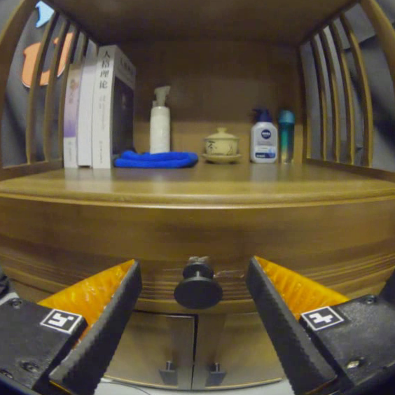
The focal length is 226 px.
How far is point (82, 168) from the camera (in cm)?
37.0
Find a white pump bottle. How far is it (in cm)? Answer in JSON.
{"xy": [159, 121], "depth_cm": 46.4}
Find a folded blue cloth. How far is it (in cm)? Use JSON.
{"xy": [155, 159], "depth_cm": 38.3}
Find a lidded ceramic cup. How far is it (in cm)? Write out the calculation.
Location: (221, 145)
Opposite edges: (204, 145), (239, 145)
Span in the image = 239 - 204 = 35 px
Physical span ≈ 7.0 cm
Distance = focal length · physical span / span in the image = 226 · 7.0 / 35 = 45.2 cm
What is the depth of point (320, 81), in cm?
39.4
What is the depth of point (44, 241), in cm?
18.0
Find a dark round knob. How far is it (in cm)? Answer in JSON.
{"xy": [198, 290], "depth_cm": 13.1}
